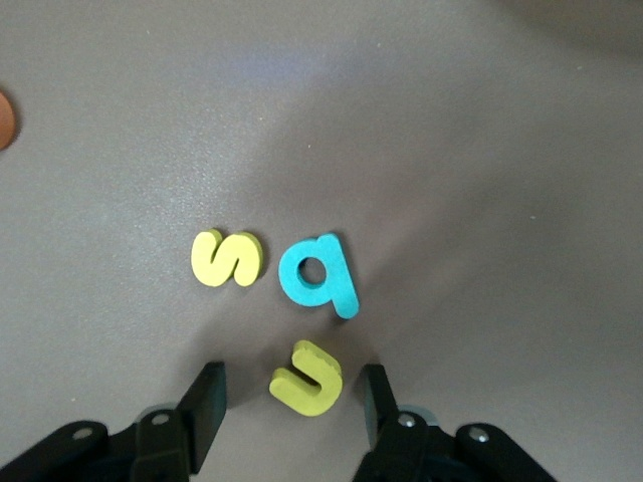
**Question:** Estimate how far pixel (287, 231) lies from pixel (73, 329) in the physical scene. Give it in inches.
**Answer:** 3.7

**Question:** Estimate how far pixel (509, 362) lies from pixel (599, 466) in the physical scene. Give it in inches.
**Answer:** 2.4

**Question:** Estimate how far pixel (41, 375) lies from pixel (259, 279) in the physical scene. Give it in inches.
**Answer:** 3.8

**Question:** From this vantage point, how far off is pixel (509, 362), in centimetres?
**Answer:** 15.3

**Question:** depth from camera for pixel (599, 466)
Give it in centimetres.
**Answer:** 16.0

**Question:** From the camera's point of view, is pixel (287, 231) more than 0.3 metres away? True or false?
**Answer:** False.

